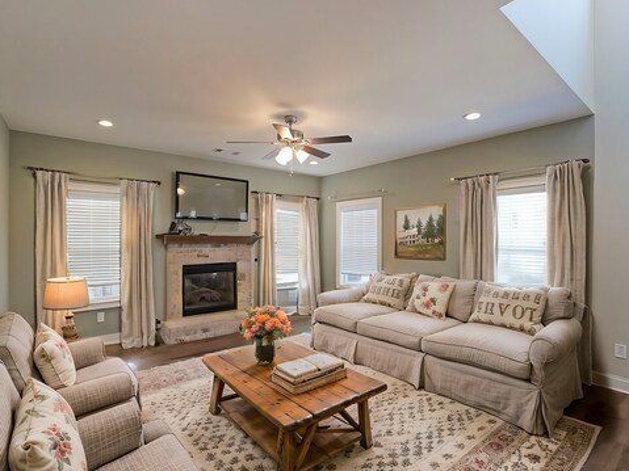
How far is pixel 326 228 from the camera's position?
6.39m

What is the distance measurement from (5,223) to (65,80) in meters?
1.82

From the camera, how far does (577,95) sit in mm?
3044

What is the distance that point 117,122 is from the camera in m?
3.45

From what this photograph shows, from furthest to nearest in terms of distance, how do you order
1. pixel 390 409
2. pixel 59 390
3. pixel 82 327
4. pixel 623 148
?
pixel 82 327, pixel 623 148, pixel 390 409, pixel 59 390

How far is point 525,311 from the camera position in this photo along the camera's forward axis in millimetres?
3201

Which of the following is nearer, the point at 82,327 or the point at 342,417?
the point at 342,417

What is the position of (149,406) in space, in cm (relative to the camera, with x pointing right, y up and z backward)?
(-140, -145, -275)

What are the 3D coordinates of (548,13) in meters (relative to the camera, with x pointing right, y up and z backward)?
(1.57, 1.50, -2.47)

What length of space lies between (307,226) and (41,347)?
458 cm

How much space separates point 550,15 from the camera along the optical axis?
2.52 m

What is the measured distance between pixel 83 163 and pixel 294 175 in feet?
10.8

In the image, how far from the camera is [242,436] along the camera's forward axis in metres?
2.35

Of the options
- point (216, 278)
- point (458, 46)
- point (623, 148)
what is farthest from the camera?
point (216, 278)

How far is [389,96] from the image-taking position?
295 cm

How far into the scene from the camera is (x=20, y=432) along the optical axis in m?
1.02

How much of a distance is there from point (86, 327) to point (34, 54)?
3179 mm

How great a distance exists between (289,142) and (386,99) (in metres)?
0.92

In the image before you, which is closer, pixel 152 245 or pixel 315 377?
pixel 315 377

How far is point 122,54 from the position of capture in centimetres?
220

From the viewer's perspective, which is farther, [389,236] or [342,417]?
[389,236]

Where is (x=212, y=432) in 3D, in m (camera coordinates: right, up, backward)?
(-0.75, -1.44, -2.39)

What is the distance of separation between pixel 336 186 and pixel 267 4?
4.47m
